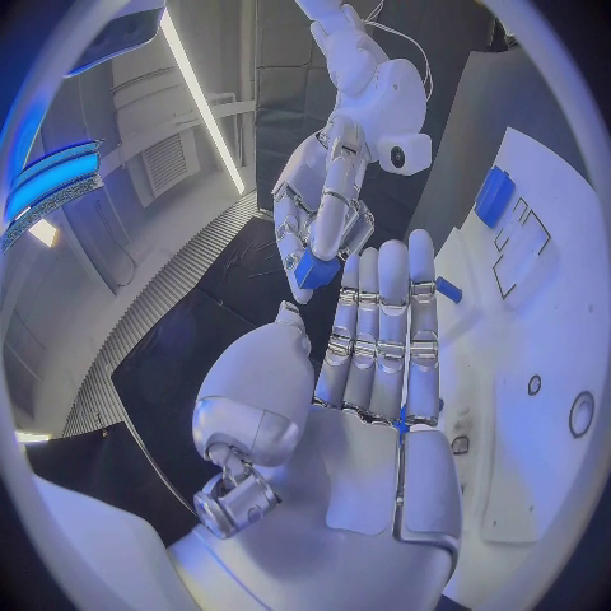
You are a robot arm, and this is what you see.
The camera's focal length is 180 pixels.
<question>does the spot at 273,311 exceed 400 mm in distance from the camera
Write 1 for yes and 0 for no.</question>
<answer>1</answer>
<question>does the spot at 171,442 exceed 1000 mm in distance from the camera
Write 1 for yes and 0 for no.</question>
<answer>0</answer>
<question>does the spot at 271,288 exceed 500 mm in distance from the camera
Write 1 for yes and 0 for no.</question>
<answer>1</answer>
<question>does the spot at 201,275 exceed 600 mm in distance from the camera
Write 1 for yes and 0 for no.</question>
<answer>1</answer>
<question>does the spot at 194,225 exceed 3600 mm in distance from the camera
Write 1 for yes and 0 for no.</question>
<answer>0</answer>
